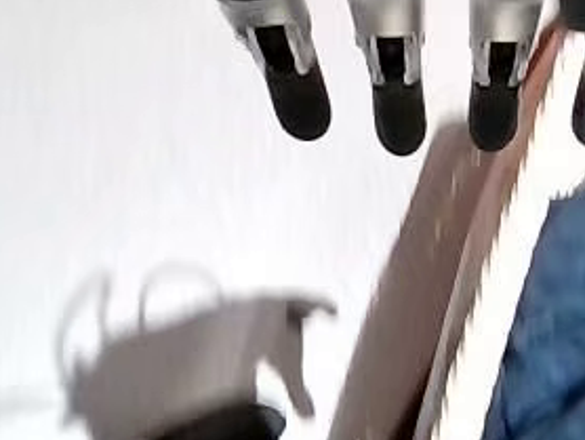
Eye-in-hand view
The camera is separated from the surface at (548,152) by 0.335 m.
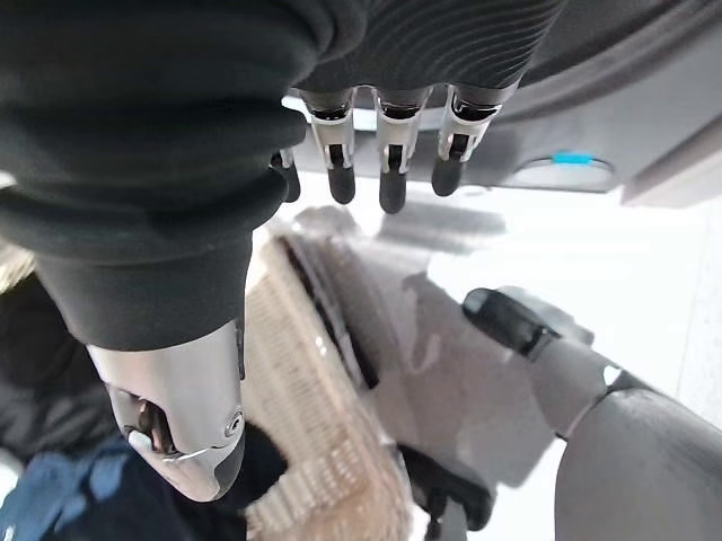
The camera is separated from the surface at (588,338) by 0.513 m.
